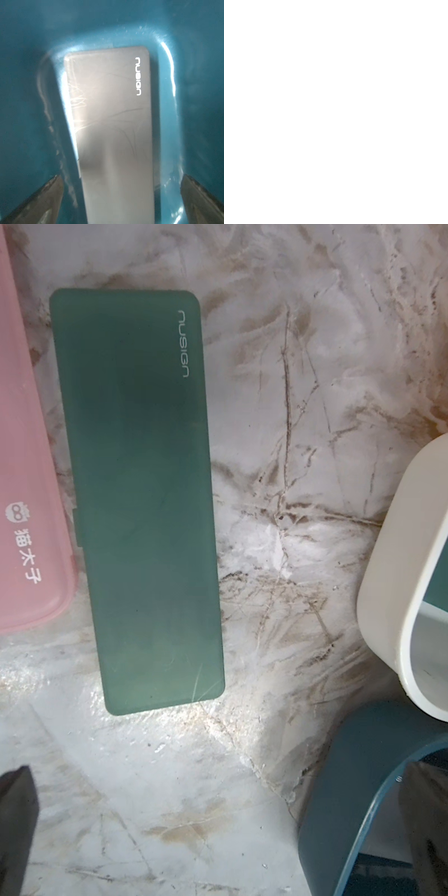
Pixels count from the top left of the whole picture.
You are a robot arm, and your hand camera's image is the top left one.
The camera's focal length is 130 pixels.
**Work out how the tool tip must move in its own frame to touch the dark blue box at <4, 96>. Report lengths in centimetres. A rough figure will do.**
Left: 9 centimetres / up: 6 centimetres / forward: 2 centimetres.

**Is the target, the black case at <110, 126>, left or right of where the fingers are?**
Left.

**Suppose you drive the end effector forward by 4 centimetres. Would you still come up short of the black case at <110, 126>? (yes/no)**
No.

